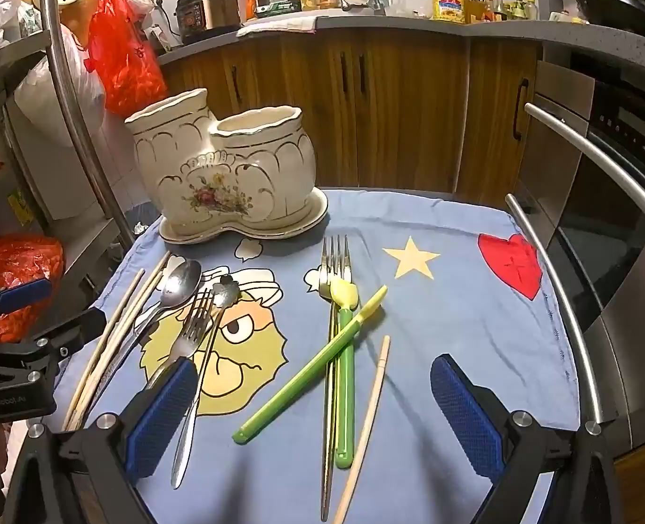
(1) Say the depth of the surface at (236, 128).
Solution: It's roughly 0.247 meters from the lens.
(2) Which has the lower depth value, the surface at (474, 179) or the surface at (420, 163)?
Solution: That's the surface at (474, 179).
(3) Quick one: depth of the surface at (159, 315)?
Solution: Its depth is about 0.225 meters.
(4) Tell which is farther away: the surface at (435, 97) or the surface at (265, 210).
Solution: I think the surface at (435, 97).
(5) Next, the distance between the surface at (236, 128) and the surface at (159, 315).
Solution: Roughly 0.187 meters in a straight line.
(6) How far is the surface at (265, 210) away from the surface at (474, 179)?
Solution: 0.864 meters or so.
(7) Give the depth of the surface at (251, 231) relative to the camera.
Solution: I'd estimate 0.265 meters.
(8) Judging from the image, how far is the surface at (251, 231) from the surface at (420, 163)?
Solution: The distance is about 0.978 meters.
